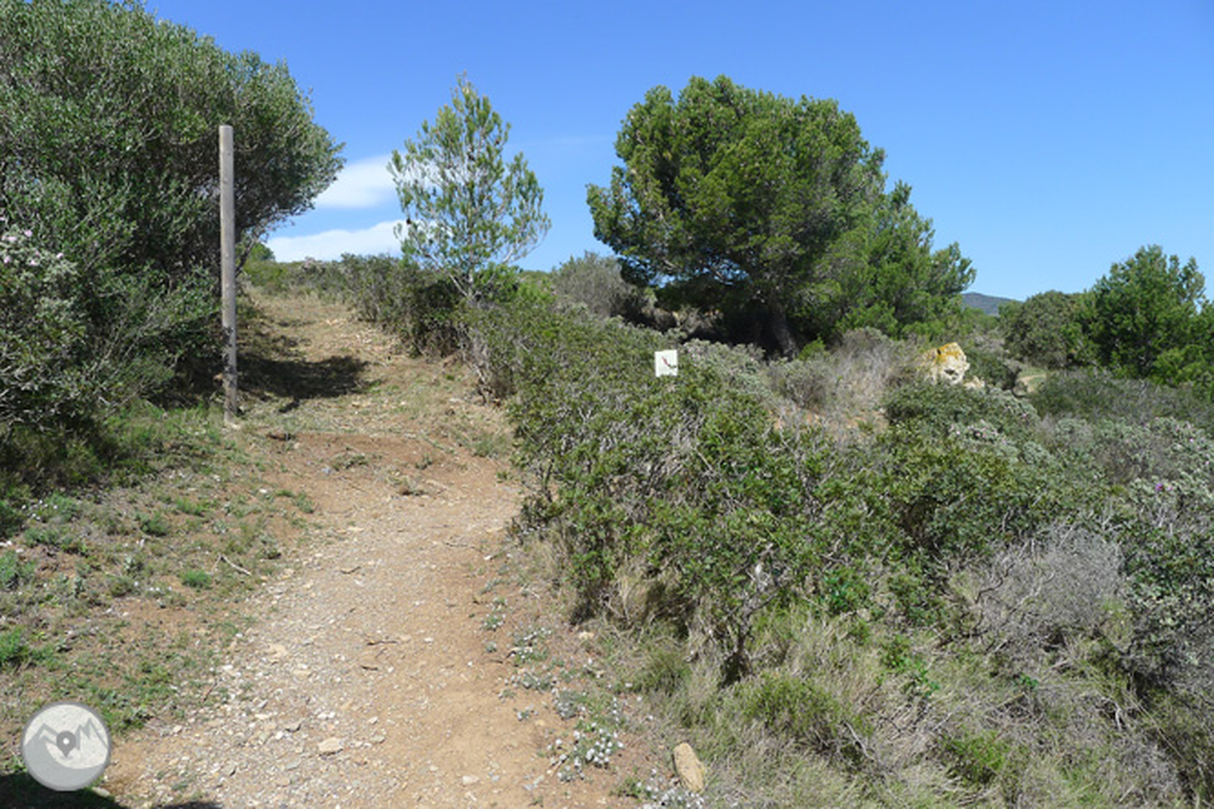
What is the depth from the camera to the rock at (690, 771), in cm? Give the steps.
Opposite edges: (678, 743), (700, 792)
Physical size across the line of sight ≈ 26.4 cm
Size in the image = √((700 - 678)² + (792 - 743)²) = 54 px
Focal length ≈ 700 px
Distance from the camera = focal length × physical size / size in the image = 700 × 26.4 / 54 = 342.2 cm
